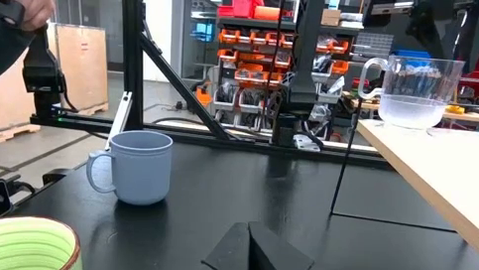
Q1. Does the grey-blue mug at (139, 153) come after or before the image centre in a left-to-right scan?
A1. before

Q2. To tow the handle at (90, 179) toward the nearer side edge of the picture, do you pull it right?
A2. no

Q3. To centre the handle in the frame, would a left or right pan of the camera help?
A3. left

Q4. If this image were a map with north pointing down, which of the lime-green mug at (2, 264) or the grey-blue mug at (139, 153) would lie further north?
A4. the lime-green mug

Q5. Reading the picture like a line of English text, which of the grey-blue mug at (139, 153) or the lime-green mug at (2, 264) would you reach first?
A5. the lime-green mug

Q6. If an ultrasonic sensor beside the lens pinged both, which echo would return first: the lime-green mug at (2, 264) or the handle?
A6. the lime-green mug

